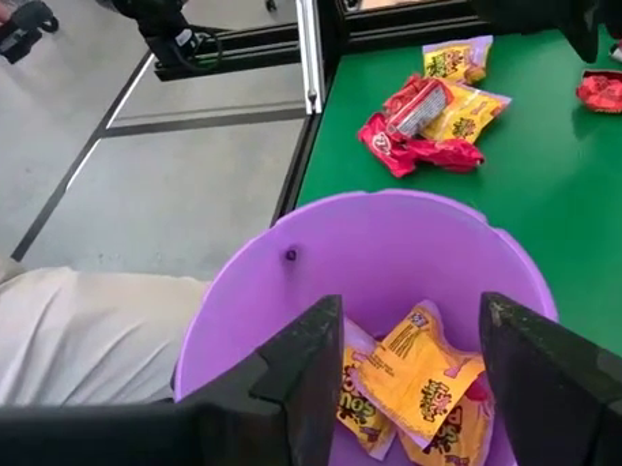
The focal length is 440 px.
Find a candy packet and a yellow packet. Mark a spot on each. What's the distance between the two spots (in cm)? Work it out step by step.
Candy packet: pixel (415, 375), depth ~ 26.9 cm
Yellow packet: pixel (358, 414), depth ~ 28.4 cm
Difference across the image ~ 4.6 cm
Depth difference = 28.4 - 26.9 = 1.5 cm
Distance = sqrt(difference across the image**2 + depth difference**2) = sqrt(4.6**2 + 1.5**2) = 4.8 cm
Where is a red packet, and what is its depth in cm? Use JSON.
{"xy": [618, 93], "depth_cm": 39.7}
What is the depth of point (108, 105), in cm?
216.5
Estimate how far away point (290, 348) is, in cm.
7.5
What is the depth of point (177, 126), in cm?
192.5
